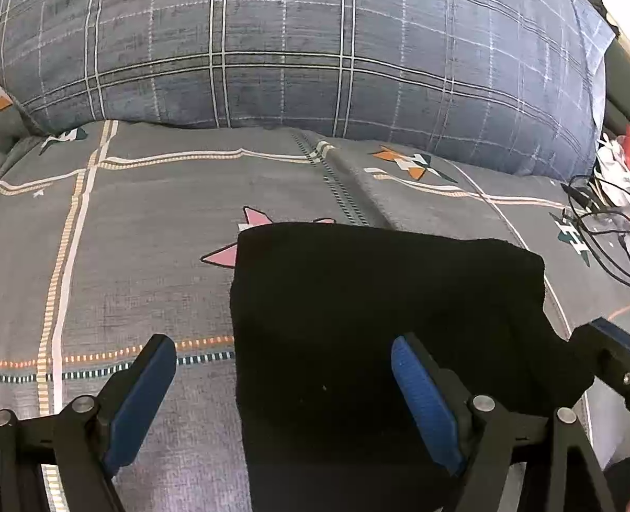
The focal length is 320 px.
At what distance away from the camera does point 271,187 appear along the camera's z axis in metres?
0.27

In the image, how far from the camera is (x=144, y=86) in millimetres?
303

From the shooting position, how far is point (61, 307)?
15.4cm

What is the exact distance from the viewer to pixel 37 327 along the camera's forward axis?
14.0cm

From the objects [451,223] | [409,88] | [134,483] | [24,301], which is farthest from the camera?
[409,88]

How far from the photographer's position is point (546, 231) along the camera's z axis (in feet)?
1.09

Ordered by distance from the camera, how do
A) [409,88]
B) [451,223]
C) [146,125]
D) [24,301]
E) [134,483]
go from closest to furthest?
[134,483] < [24,301] < [451,223] < [146,125] < [409,88]

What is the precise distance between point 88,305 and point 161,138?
8.72 inches

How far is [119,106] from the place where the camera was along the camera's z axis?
306 millimetres

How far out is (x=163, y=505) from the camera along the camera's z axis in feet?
0.34

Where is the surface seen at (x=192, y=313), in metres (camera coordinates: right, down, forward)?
(-0.071, 0.034, 0.176)

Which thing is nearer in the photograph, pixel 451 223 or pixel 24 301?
pixel 24 301

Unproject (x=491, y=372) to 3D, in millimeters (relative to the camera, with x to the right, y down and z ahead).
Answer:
(98, 63, 149)

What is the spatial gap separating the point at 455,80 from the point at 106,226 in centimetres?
46.4

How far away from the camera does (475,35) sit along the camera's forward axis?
1.143ft

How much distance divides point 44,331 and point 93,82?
0.31m

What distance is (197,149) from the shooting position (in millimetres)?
299

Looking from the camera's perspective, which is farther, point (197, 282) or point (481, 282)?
point (197, 282)

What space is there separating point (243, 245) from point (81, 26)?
0.37 metres

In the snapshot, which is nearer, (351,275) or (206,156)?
(351,275)

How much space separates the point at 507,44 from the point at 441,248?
450 millimetres

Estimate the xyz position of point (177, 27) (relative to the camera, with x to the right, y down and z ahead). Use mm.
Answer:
(-152, -263, 275)

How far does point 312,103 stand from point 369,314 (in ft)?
1.03
